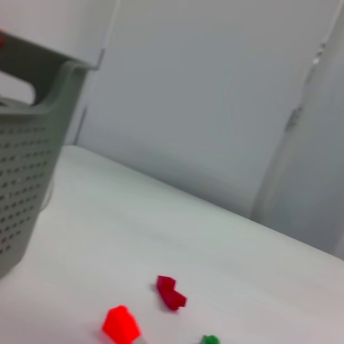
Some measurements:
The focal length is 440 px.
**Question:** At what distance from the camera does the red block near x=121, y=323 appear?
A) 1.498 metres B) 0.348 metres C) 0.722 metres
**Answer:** B

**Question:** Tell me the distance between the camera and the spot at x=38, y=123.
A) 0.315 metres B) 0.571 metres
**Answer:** A

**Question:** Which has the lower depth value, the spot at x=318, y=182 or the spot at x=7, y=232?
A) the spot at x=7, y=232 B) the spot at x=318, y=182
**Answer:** A

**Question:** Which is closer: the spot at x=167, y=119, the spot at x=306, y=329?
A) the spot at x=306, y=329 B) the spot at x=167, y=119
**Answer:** A

